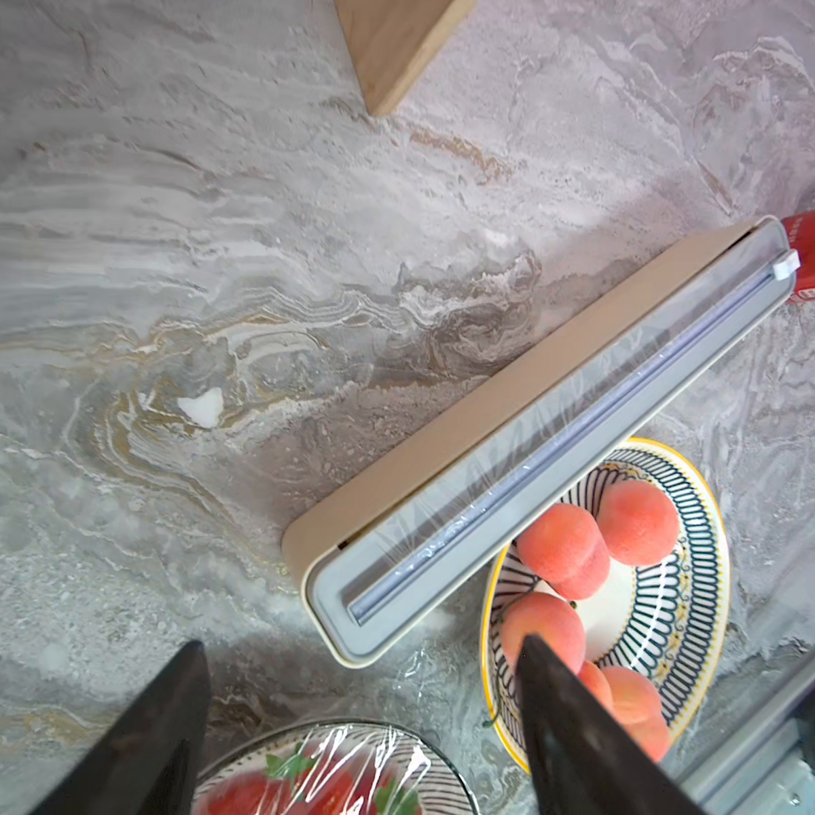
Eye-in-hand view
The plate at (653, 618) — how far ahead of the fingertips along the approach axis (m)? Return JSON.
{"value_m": 0.17}
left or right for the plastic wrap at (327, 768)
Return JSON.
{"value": "left"}
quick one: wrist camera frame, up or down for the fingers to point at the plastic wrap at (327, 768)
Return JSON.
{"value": "down"}
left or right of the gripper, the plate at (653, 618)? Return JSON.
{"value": "right"}
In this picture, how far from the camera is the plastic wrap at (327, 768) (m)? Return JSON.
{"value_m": 0.22}
